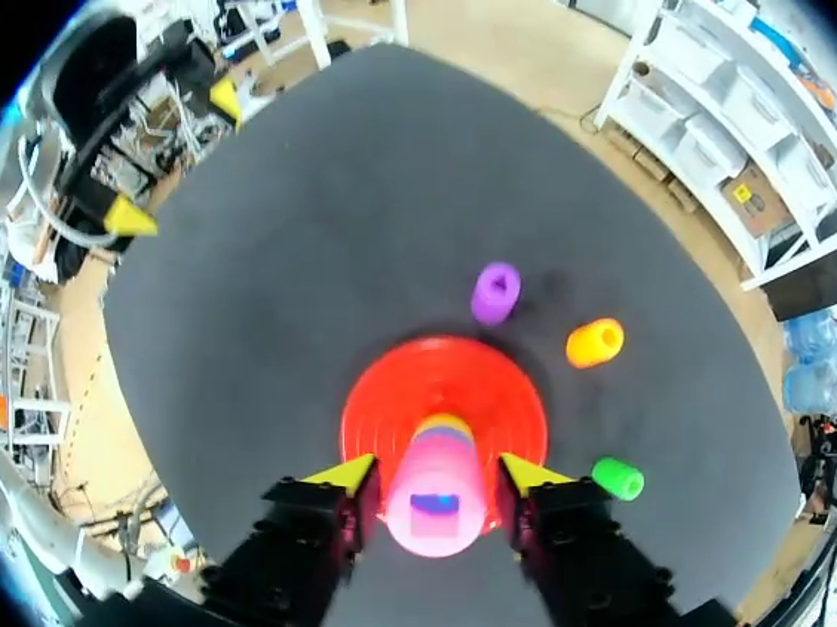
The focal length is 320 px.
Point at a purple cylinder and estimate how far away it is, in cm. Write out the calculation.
Position in the image: (497, 289)
Edges: (475, 286), (517, 301)
Span in the image = √((517 − 475)² + (301 − 286)²) = 45 px
True span ≈ 3.2 cm
Distance from the camera = focal length × true span ÷ span in the image = 320 × 3.2 ÷ 45 = 22.8 cm
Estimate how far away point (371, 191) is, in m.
0.29
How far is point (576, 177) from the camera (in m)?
0.29
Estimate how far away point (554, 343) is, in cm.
26.8
